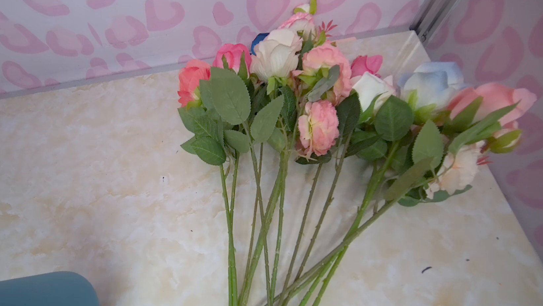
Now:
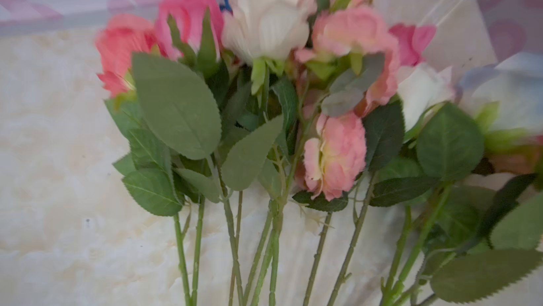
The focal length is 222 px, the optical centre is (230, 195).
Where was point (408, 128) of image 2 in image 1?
[364, 109]
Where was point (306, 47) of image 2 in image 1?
[298, 68]
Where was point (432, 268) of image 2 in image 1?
[386, 189]
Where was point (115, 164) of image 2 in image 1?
[181, 145]
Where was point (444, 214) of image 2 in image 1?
[395, 160]
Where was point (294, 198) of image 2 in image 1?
[296, 161]
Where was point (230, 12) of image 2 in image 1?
[254, 55]
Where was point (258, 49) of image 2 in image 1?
[270, 71]
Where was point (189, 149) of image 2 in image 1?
[233, 118]
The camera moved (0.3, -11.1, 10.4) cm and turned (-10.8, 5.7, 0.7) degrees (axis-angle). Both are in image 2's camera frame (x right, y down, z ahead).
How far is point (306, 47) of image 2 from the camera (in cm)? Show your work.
In image 1: (298, 68)
Lens distortion: small, but non-square pixels can throw off triangulation
Depth by eye ≈ 17.7 cm
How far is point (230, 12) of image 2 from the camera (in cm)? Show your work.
In image 1: (254, 55)
Lens distortion: small, but non-square pixels can throw off triangulation
Depth by eye ≈ 18.7 cm
